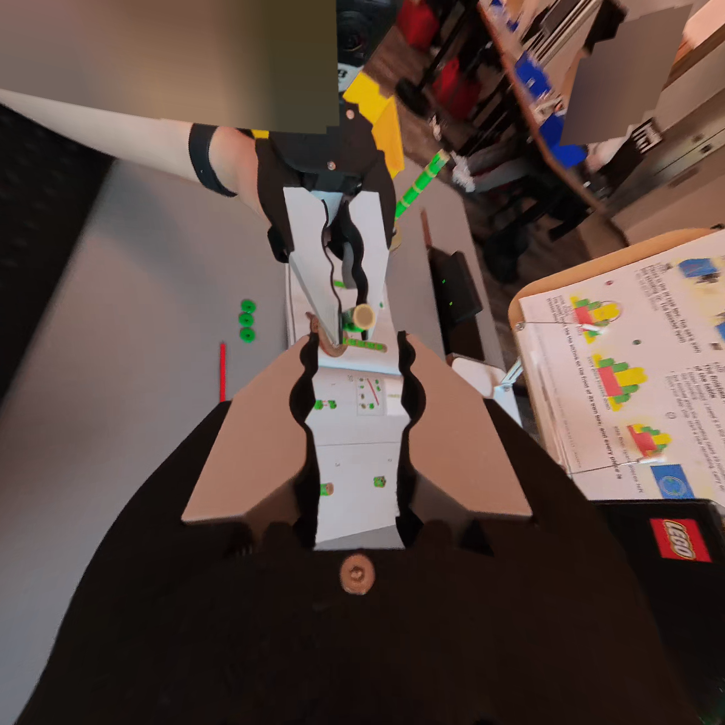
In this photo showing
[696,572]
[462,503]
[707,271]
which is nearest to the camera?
[462,503]

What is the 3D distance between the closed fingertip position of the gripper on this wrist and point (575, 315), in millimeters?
379

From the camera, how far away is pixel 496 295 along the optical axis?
2.329m

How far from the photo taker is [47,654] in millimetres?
196

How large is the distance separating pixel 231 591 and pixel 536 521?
0.058 metres

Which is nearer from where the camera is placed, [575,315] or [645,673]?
[645,673]

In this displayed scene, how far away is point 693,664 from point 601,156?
2.765 meters

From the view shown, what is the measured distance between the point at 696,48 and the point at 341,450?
3.851 meters

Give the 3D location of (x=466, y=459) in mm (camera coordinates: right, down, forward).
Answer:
(25, 24, 74)

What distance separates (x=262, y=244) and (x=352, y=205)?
9.83 inches

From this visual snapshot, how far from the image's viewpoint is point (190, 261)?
1.139ft

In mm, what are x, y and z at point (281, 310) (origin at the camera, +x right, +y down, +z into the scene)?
(-104, -67, 390)

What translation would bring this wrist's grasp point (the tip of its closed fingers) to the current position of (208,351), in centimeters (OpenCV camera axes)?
(-16.1, 0.2, 16.7)

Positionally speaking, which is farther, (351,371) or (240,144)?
(351,371)

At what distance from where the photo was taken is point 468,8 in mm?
2372

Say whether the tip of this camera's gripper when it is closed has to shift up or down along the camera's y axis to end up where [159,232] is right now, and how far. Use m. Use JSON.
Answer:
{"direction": "up", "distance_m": 0.132}

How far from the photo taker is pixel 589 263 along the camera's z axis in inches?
16.28

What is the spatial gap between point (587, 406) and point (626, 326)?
109 millimetres

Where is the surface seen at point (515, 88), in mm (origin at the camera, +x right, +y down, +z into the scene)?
(1038, -1859, 2061)

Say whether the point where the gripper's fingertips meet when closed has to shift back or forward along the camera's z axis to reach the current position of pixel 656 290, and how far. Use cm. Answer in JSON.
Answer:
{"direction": "forward", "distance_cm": 20.4}

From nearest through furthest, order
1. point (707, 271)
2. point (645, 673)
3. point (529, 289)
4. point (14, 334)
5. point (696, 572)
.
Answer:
point (645, 673), point (696, 572), point (14, 334), point (707, 271), point (529, 289)

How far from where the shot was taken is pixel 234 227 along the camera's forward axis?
39.7 centimetres

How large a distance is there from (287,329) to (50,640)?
305mm

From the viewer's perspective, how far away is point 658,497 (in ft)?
0.995

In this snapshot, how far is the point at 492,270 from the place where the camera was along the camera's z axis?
7.828ft

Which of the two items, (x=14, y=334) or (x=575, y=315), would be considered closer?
(x=14, y=334)

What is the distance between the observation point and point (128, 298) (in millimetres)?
299
